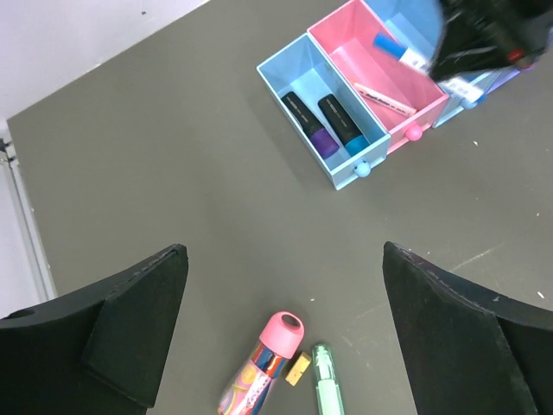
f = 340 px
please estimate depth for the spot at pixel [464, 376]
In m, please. The spot at pixel [464, 376] sits 0.080 metres from the camera.
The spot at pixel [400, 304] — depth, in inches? The estimated depth of the spot at pixel [400, 304] from the camera is 4.9 inches.
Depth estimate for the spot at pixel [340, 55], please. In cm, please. The z-distance from the camera to the spot at pixel [340, 55] is 46.4 centimetres.
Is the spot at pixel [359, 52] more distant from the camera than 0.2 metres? Yes.
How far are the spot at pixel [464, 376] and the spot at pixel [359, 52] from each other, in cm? Taking depth into account, the spot at pixel [464, 376] and the spot at pixel [359, 52] are 46.1 centimetres apart.
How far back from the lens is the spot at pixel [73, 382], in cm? Seen from the camera, the spot at pixel [73, 382] lies at a depth of 7.2 centimetres.
